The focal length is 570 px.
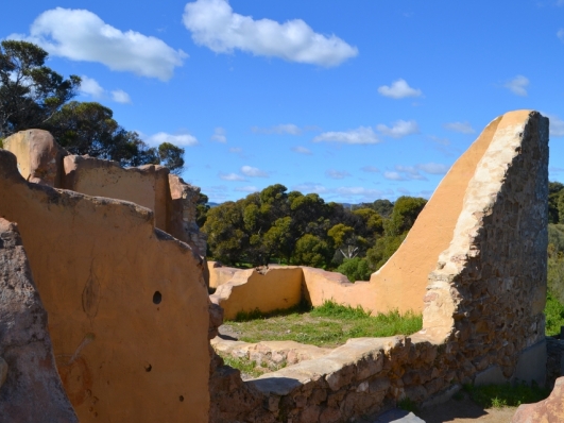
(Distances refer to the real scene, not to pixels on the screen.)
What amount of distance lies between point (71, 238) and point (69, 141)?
17176 millimetres

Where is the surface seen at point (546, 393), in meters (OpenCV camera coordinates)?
(3.78, 2.61, 8.21)

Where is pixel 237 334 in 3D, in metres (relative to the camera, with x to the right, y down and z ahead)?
(-0.68, 1.87, 8.77)

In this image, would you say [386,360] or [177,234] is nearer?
[386,360]

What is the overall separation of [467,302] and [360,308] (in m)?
3.06

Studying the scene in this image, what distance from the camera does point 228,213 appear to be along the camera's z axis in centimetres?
2417

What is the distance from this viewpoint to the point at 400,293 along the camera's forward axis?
926 cm

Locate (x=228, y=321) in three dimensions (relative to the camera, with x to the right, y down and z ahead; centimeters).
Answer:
(-92, 190, 990)

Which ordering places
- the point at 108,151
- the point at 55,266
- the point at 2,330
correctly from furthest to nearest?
the point at 108,151
the point at 55,266
the point at 2,330

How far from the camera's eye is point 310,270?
1142 cm

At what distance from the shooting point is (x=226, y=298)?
9915 mm

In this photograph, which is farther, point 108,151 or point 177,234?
point 108,151

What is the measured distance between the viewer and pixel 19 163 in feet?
21.4

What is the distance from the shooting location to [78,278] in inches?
124

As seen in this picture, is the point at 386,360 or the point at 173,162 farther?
the point at 173,162

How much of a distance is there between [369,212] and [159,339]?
26.3 m

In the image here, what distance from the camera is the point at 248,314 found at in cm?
1040

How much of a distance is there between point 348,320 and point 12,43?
1562cm

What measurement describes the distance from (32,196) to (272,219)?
72.6 feet

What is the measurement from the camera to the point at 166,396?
3.62 metres

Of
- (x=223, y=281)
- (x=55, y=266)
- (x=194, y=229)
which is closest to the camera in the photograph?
(x=55, y=266)

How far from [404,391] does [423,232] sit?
328 cm

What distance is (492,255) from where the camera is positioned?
24.8ft
